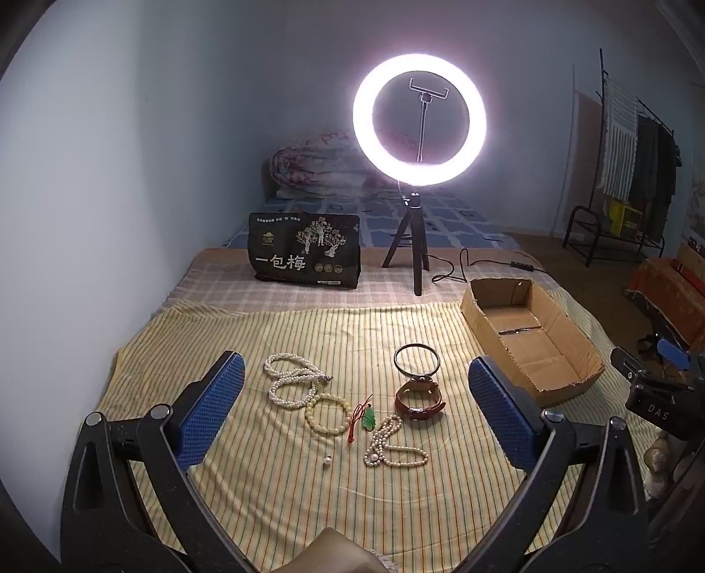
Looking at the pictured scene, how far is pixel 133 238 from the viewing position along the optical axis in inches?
15.11

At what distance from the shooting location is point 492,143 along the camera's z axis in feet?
5.18

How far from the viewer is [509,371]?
30.3 centimetres

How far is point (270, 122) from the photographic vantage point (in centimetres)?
121.1

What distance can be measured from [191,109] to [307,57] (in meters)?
1.13

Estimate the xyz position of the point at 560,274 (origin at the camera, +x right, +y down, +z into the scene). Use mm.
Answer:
(1288, -19, 1333)

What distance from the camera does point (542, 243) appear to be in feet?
5.70

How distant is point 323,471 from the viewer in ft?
0.80

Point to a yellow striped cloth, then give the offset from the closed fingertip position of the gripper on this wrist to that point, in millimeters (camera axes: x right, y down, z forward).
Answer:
[308, 498], offset (-46, 195, 81)

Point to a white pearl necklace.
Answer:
(291, 383)

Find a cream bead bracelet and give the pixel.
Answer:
[328, 414]

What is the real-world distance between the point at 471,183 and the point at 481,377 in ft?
6.48

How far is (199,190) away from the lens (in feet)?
2.06

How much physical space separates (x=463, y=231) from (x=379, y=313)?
1.990 ft

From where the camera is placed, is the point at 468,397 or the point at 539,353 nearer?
the point at 468,397

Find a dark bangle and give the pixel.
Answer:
(416, 359)

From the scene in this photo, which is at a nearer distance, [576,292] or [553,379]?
[553,379]

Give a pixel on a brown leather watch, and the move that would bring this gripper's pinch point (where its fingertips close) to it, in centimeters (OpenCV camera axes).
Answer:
(418,399), offset (8.7, 12.6, 19.8)

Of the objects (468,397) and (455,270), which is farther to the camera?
(455,270)

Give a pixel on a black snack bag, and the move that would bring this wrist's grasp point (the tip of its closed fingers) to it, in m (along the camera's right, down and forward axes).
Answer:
(304, 251), offset (-0.098, -0.088, 0.410)

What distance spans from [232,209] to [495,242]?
924mm

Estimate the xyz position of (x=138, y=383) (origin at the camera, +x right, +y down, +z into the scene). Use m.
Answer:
(-0.333, 0.163, 0.298)

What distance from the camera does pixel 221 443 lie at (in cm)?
25.4
